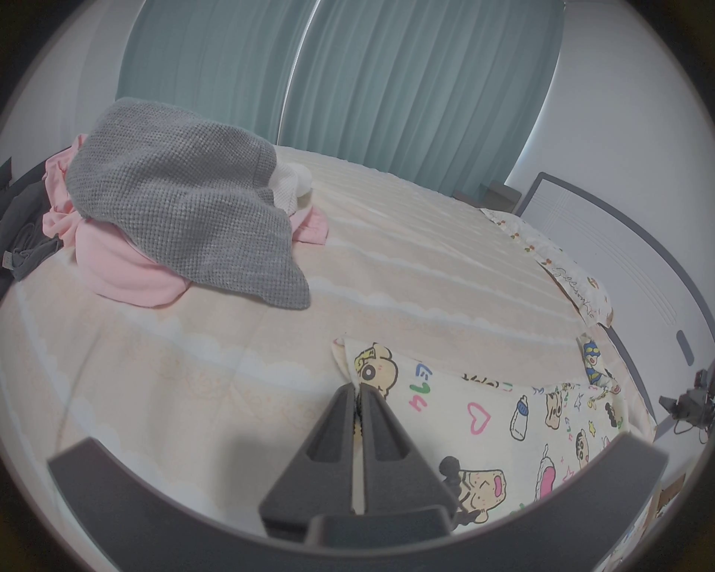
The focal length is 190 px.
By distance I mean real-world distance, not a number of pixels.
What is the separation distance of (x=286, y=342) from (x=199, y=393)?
0.190ft

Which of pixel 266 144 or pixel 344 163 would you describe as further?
pixel 344 163

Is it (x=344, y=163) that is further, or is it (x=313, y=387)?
(x=344, y=163)

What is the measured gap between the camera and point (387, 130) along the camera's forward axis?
98.1 cm

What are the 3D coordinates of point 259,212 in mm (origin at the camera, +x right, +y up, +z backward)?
(-77, 59, -138)

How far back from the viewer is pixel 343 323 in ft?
0.445

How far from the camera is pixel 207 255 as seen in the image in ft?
0.369

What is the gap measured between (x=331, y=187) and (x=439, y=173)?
3.823 ft

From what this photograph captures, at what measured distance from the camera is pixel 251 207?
133mm

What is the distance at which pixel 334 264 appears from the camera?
185 millimetres

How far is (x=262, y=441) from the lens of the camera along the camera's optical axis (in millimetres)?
69

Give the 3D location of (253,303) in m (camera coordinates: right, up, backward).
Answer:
(-0.072, -0.012, -0.126)

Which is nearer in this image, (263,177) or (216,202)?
(216,202)

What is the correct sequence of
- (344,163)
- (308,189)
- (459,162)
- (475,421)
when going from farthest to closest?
(459,162) → (344,163) → (308,189) → (475,421)

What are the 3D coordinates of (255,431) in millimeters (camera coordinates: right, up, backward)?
(-48, -69, -72)

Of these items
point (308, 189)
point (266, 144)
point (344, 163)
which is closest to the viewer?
point (266, 144)

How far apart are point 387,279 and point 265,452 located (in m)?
0.167

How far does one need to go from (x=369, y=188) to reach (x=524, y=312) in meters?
0.451

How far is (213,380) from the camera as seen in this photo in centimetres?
8.2

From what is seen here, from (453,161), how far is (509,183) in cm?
49.8

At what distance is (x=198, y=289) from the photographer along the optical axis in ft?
0.384

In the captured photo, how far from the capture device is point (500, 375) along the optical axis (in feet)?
0.443

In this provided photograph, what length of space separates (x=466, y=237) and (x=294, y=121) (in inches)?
46.52
